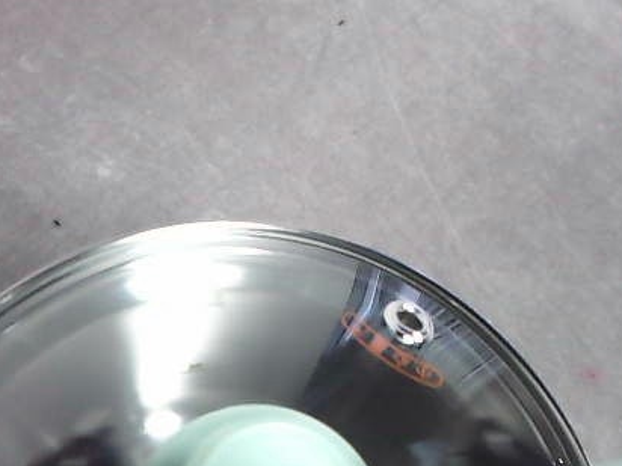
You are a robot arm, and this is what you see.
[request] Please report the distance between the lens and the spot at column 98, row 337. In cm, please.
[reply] 14.9
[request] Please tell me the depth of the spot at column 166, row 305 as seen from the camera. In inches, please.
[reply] 6.1
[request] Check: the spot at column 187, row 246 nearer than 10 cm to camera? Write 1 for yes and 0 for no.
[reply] 0
